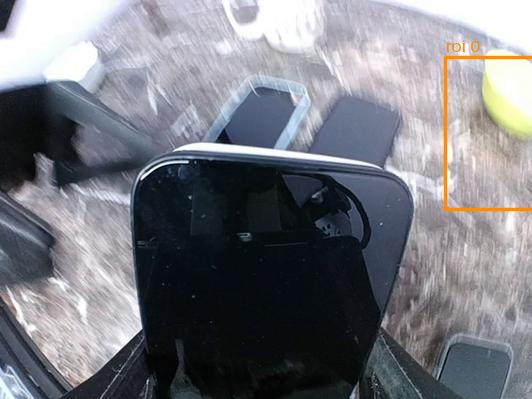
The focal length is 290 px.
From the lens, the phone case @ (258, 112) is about 29.9 cm away.
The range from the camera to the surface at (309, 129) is 28.4 cm.
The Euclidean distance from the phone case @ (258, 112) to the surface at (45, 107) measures 21.7 cm.
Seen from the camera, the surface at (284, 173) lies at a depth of 5.2 cm.
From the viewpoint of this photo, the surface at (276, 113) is 29.5 cm away.
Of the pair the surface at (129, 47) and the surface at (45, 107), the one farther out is the surface at (129, 47).
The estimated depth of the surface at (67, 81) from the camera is 12.1 cm.
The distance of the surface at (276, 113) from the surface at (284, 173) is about 25.9 cm.
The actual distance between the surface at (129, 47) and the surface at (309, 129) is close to 38.9 cm.
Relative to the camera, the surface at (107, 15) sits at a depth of 56.4 cm.
